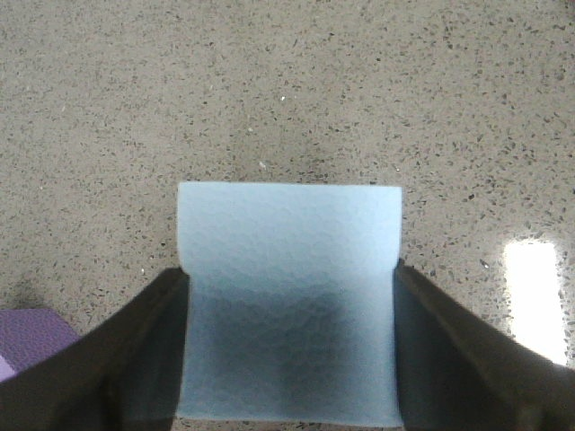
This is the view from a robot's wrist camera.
* **range the surface at (279,108) to the surface at (402,75):** 0.074 m
* **the surface at (260,28) depth:** 0.285 m
* **distance camera to the surface at (302,322):** 0.110 m
* **nearer the camera, the surface at (279,108) or the surface at (520,121):** The surface at (520,121)
* **the surface at (396,136) camera depth:** 0.247 m
